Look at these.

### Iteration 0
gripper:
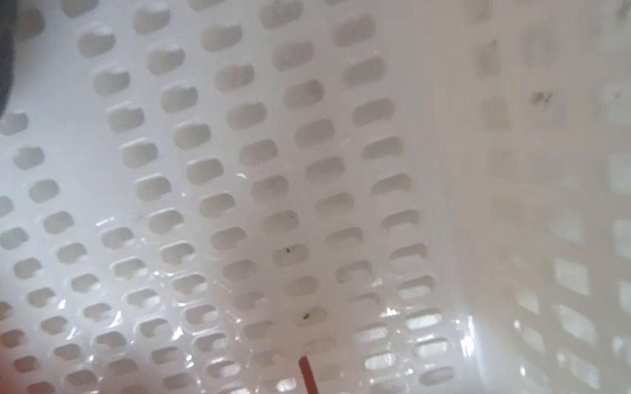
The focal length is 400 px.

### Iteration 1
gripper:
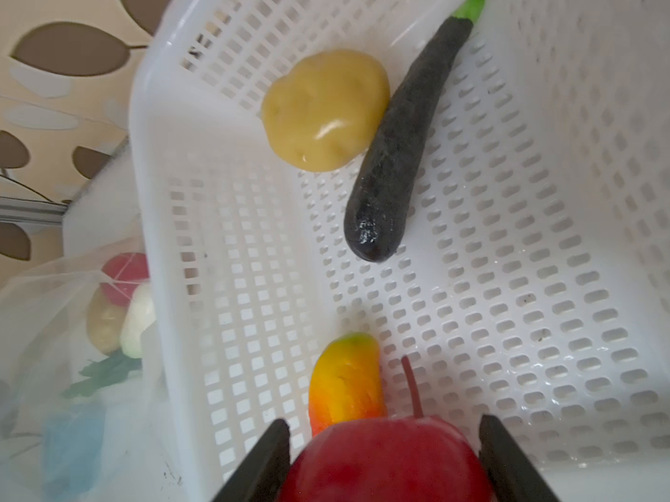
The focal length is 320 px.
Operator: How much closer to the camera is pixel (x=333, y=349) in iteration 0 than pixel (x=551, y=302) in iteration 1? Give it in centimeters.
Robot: 3.5 cm.
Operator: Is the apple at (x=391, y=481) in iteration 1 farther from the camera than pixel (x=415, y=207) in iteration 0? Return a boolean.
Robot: False
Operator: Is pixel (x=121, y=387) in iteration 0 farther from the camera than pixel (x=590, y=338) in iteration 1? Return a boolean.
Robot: False
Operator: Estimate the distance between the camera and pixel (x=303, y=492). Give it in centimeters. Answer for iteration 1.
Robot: Approx. 6.8 cm.
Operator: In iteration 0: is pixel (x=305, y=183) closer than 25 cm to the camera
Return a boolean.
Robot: True
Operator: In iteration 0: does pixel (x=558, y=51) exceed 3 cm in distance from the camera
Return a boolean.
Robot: True
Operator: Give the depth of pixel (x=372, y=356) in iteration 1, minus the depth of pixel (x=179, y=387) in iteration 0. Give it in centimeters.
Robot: 8.4 cm.
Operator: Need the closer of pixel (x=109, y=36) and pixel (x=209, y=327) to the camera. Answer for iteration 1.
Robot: Pixel (x=209, y=327).
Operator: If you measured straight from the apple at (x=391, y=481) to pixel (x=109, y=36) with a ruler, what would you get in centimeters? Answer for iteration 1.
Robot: Approx. 52.3 cm.
